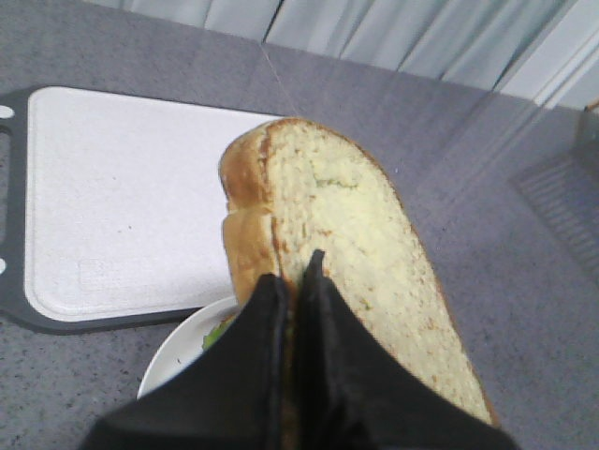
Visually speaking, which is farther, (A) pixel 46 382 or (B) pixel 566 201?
(B) pixel 566 201

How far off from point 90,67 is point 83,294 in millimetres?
265

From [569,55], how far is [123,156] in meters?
0.90

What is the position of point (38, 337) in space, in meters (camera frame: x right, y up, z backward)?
(-0.155, -0.079, -0.275)

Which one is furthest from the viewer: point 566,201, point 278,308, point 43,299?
point 566,201

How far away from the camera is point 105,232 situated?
33.4 centimetres

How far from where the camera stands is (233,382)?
0.228 feet

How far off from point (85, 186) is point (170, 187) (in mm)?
65

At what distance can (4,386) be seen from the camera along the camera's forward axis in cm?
25.0

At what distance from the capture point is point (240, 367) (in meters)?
0.07

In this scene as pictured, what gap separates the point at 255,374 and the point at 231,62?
0.56 m

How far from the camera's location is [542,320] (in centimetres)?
48.9

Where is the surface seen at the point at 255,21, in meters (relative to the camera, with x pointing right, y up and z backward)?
(-0.063, 0.254, -0.642)

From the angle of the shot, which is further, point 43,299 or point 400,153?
point 400,153

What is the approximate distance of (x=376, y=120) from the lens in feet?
2.12

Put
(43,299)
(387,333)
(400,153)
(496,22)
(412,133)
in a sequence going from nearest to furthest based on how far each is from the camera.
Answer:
(387,333)
(43,299)
(400,153)
(412,133)
(496,22)

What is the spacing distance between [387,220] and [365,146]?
416 mm

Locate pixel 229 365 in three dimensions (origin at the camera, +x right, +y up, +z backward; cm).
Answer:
(-1.2, -2.7, -7.6)

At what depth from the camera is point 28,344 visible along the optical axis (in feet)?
0.89

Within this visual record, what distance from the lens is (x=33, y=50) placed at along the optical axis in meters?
0.44

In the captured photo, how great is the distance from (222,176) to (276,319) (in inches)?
2.41

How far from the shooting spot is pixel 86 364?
0.28 meters

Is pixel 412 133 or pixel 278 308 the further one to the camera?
pixel 412 133
